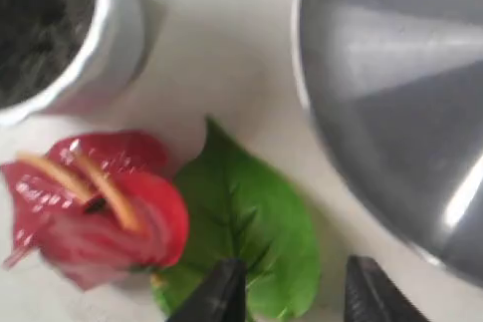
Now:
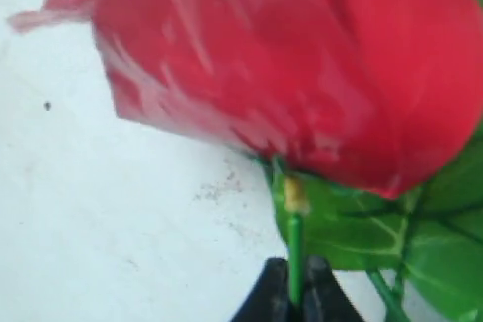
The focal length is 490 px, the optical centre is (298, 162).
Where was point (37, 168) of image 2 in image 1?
out of view
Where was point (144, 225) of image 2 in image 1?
out of view
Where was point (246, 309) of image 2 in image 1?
on the gripper
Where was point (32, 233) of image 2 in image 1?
out of view
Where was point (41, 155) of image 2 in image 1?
out of view
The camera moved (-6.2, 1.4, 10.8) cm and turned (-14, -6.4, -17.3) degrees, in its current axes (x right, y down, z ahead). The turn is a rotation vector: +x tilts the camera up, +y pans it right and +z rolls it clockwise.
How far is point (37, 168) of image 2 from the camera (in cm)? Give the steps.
Same point in image 1: out of view, so can't triangulate
Estimated depth ≈ 19.7 cm
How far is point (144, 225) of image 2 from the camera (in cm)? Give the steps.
Same point in image 1: out of view, so can't triangulate
Estimated depth ≈ 18.9 cm
